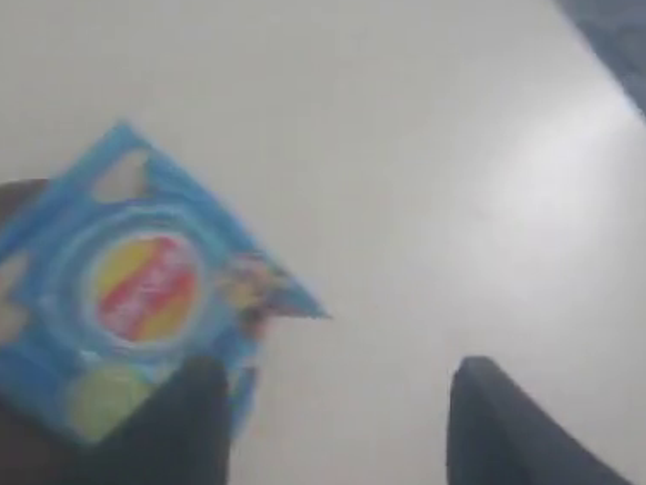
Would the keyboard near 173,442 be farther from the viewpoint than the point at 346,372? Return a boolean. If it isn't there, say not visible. not visible
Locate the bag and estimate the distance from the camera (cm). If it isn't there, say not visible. 109,289, 31.5 cm
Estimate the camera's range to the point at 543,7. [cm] About 69.0 cm.
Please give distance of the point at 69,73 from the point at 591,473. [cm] About 39.6 cm.
